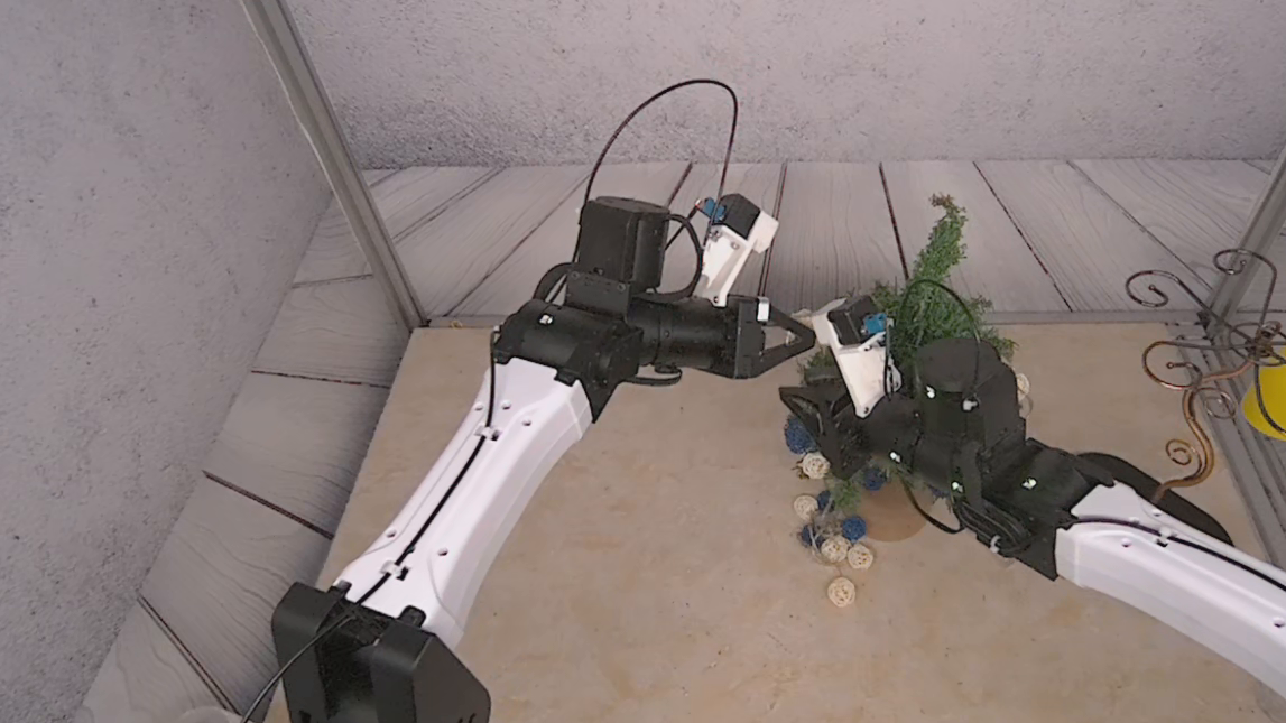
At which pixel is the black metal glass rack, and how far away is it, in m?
(1231, 317), 1.242 m
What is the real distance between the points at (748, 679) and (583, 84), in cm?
70.3
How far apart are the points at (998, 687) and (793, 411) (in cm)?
39.3
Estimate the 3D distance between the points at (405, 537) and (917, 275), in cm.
47.3
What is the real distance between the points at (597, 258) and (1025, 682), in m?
0.633
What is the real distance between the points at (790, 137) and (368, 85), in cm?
50.3
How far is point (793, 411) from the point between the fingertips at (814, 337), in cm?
6.8
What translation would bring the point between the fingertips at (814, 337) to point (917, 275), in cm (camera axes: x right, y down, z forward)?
9.2, -5.6, 1.0
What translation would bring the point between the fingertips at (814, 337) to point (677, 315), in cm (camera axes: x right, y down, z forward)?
-11.1, -1.3, -8.5
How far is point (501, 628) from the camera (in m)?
0.933
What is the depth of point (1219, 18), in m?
0.941
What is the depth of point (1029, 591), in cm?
95.6
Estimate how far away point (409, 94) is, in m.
1.005
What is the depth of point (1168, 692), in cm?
89.1
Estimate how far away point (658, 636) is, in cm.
93.3
